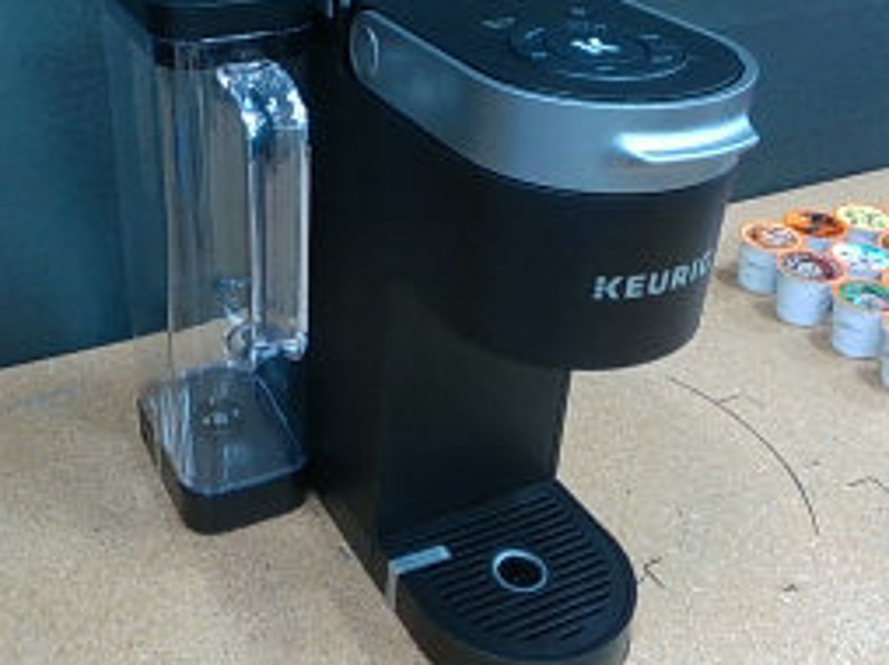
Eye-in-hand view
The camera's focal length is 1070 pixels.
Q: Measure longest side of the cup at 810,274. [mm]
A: 58 millimeters
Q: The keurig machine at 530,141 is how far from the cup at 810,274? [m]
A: 0.508 meters
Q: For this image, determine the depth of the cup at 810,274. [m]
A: 0.802 meters
